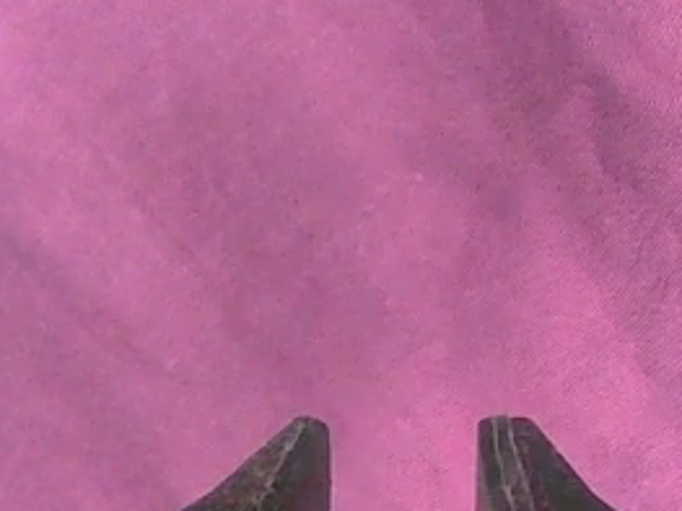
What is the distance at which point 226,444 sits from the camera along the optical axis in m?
0.213

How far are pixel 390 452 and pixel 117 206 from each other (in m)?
0.072

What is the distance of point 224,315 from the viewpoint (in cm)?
20.0

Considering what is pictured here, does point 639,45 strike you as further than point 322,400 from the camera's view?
No

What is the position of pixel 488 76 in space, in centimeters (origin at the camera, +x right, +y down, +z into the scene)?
(2.5, -3.0, 17.2)

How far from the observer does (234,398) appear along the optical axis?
0.681ft

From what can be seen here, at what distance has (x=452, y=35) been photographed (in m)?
0.171

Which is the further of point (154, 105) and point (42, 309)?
point (42, 309)

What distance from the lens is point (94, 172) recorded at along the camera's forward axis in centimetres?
19.2

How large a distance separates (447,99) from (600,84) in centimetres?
2.6

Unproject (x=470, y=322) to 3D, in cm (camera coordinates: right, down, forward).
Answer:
(2.5, 1.3, 19.2)

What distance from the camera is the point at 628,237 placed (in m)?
0.179

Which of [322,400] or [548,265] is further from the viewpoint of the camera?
[322,400]

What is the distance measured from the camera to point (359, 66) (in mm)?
176

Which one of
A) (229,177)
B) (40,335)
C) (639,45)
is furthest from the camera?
(40,335)

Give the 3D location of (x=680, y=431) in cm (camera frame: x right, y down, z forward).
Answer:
(6.7, 3.5, 19.3)

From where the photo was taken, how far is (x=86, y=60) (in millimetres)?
184

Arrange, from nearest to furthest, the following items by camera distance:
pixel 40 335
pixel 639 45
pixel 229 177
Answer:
1. pixel 639 45
2. pixel 229 177
3. pixel 40 335

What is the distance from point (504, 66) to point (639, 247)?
4.1 cm

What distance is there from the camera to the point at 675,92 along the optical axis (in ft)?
0.548

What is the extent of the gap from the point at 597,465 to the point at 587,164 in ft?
0.209

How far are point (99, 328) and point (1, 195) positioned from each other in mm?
31
